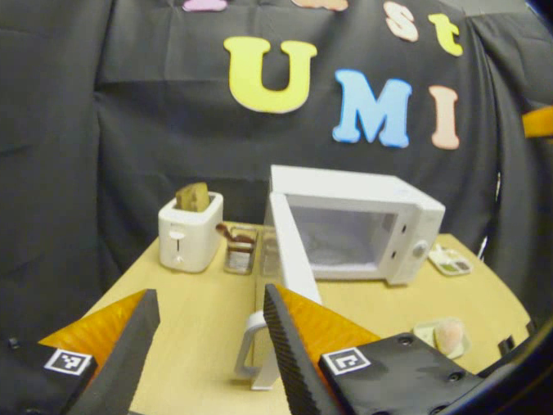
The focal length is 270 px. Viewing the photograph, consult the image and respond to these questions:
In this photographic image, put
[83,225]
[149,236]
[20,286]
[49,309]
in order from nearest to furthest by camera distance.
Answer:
1. [20,286]
2. [49,309]
3. [83,225]
4. [149,236]

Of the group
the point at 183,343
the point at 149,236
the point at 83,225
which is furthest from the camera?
the point at 149,236

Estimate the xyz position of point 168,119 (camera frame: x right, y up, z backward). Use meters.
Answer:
(-0.387, 0.367, -0.852)

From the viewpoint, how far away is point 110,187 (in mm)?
877

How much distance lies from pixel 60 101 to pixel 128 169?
40.2cm

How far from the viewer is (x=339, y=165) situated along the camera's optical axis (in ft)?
3.412

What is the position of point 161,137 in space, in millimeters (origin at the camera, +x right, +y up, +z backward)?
(-420, 296, -868)

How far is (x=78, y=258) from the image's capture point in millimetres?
752

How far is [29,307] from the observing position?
501 mm

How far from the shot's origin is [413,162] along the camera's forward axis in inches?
42.87

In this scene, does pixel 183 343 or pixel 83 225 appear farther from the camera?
pixel 83 225

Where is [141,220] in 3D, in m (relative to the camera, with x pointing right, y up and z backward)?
(-0.534, -0.069, -0.943)

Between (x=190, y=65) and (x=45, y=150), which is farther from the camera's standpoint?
(x=190, y=65)

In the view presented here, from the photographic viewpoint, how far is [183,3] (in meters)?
0.723

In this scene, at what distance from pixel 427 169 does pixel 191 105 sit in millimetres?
1100

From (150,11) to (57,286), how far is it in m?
1.308

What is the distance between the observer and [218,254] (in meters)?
0.754

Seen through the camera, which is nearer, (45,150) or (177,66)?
(45,150)

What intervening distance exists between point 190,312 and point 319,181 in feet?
1.622

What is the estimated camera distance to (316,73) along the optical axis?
0.894 metres

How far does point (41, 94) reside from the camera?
48.0 cm

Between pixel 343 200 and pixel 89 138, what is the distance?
89.2 cm

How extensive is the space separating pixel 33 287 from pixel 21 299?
0.220ft
